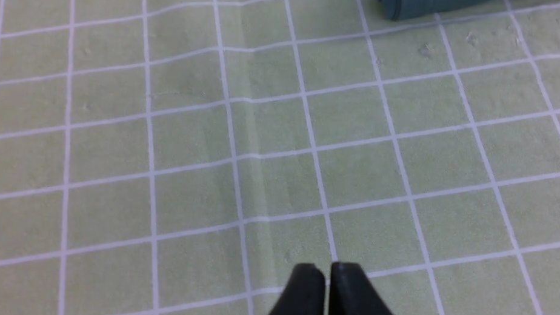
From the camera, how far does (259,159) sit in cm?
31.7

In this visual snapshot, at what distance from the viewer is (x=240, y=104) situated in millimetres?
335

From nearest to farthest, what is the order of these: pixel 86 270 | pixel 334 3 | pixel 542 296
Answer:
pixel 542 296, pixel 86 270, pixel 334 3

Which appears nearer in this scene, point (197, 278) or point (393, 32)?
point (197, 278)

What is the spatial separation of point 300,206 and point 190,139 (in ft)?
0.26

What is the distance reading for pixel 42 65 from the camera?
36.3 cm

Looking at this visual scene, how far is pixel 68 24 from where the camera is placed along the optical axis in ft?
1.24

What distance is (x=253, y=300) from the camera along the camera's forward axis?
0.925 ft

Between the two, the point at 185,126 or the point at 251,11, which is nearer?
the point at 185,126

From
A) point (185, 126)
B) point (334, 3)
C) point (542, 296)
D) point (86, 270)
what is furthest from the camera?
point (334, 3)

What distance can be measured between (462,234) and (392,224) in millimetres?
38

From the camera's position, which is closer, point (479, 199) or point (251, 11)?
point (479, 199)

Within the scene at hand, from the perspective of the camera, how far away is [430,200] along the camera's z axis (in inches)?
11.79

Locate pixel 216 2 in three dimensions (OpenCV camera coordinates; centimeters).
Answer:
(-4.2, -10.5, 37.5)

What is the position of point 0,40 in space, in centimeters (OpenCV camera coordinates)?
(-18.3, -7.7, 37.5)

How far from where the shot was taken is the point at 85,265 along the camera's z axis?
29.9 cm

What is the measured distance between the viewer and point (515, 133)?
0.32m

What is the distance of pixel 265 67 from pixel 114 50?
0.327 feet

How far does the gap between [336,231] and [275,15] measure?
15.7 centimetres

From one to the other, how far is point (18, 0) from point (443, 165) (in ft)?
1.00

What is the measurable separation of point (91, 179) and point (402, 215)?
17.8 centimetres

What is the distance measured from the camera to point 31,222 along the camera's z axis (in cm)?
31.3

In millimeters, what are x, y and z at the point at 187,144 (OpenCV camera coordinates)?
(-54, -8, 327)
